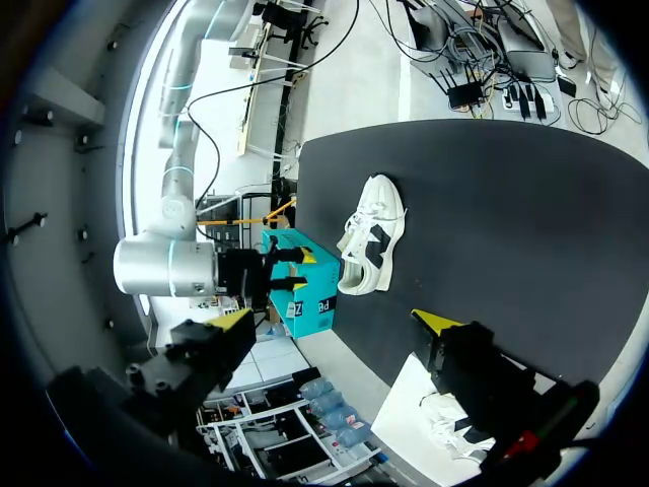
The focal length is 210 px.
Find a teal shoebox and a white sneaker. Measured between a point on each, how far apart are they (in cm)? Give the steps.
Teal shoebox: at (305, 308), depth ≈ 67.1 cm
White sneaker: at (377, 223), depth ≈ 46.2 cm
Difference across the image ≈ 32.1 cm
Depth difference = 67.1 − 46.2 = 20.9 cm
Straight-line distance = √(difference across the image² + depth difference²) = √(32.1² + 20.9²) = 38.3 cm
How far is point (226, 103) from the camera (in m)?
2.48
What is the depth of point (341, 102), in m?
1.88
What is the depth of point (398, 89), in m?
1.27
